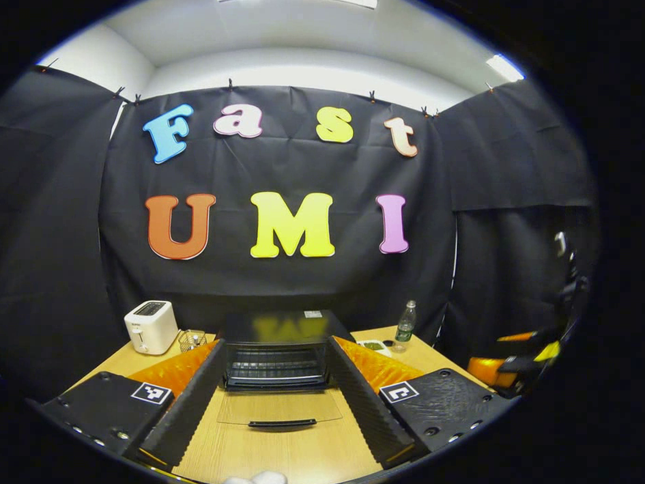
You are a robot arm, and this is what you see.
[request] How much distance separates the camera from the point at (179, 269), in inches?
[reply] 26.6
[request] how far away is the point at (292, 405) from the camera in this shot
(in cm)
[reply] 36.8
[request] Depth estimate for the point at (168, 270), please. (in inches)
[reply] 26.1
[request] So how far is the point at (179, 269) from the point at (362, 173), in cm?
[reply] 86.2
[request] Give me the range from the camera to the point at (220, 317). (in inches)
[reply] 28.2
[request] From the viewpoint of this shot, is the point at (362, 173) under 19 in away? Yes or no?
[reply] No
